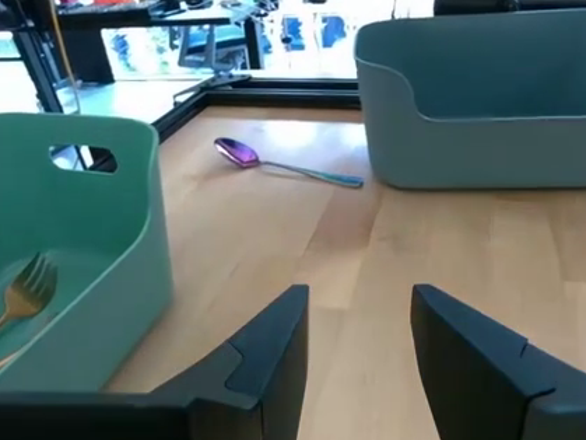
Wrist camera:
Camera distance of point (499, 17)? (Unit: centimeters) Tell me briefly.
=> From the lens, point (499, 17) is about 46.6 centimetres away.
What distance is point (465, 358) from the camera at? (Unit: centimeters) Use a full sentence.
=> Relative to the camera, point (465, 358) sits at a depth of 7.4 centimetres.
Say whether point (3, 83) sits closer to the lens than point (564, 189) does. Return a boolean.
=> False
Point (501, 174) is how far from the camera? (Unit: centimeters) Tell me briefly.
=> From the lens, point (501, 174) is about 38.5 centimetres away.
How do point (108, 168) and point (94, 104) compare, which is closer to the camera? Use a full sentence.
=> Out of point (108, 168) and point (94, 104), closest to the camera is point (108, 168).
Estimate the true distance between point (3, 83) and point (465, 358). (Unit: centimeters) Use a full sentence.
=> Measured in 3D, the distance from point (3, 83) to point (465, 358) is 458.9 centimetres.
